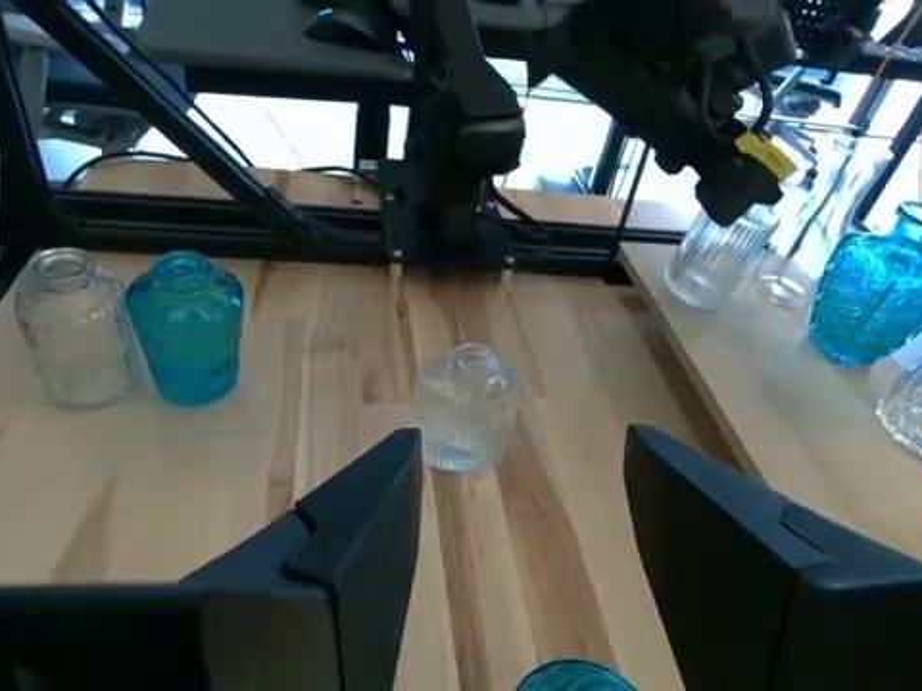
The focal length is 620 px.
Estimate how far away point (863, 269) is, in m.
0.469
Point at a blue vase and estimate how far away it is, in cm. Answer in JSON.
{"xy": [183, 298], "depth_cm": 38.0}
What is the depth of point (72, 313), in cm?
36.8
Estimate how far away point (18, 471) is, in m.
0.365
